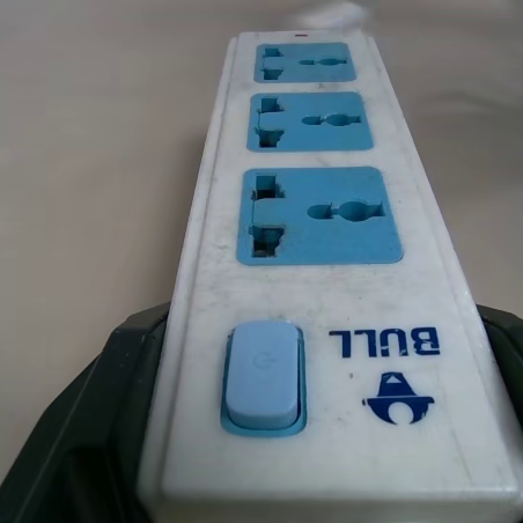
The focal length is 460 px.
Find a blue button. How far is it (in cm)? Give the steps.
Pixel: (262, 388)
Edges: (261, 430), (263, 321)
Apparent span = sqrt((263 - 261)^2 + (430 - 321)^2) = 109 px
Physical span: about 1.7 cm
Depth = focal length * physical span / apparent span = 460 * 1.7 / 109 = 7.2 cm
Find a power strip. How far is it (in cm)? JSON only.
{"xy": [331, 404], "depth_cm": 6.7}
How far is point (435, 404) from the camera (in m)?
0.07
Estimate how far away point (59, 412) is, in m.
0.07
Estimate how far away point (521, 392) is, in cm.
6.8
